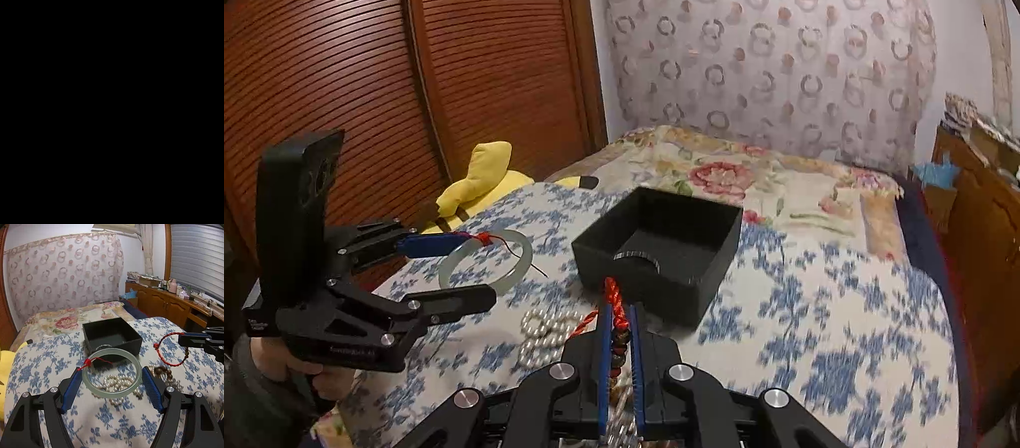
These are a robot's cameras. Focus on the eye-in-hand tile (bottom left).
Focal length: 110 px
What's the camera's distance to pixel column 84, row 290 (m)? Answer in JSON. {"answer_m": 1.889}
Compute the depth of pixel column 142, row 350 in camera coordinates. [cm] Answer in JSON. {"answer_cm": 29.9}
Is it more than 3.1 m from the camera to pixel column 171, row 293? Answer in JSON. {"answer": false}
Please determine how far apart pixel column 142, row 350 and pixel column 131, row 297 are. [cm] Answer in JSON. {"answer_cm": 180.0}
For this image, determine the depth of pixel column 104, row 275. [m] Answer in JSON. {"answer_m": 1.869}
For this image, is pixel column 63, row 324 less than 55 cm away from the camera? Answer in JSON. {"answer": false}
